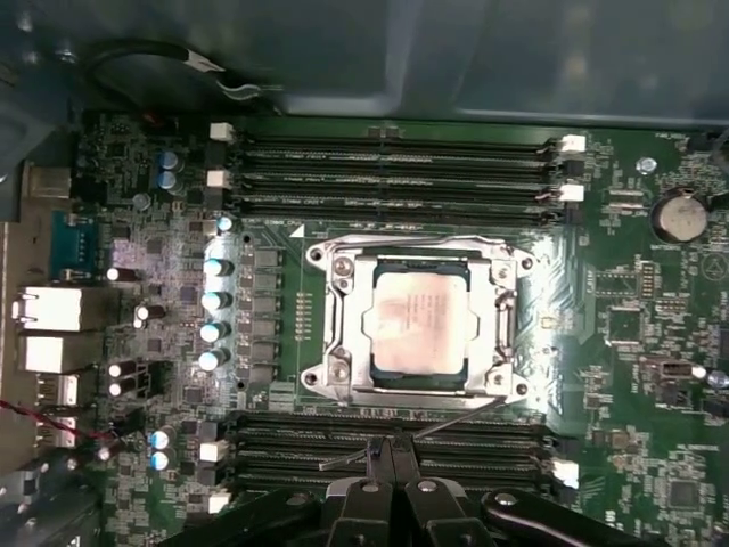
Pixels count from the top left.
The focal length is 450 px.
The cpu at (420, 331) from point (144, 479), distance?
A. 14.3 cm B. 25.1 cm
A.
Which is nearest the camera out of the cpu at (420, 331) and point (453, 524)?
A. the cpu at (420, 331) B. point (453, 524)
B.
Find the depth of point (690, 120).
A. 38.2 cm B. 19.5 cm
B.
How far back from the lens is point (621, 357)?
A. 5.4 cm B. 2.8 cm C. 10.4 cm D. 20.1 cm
D.
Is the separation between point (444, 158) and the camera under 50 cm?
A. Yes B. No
A.
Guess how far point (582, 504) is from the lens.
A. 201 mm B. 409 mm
A.
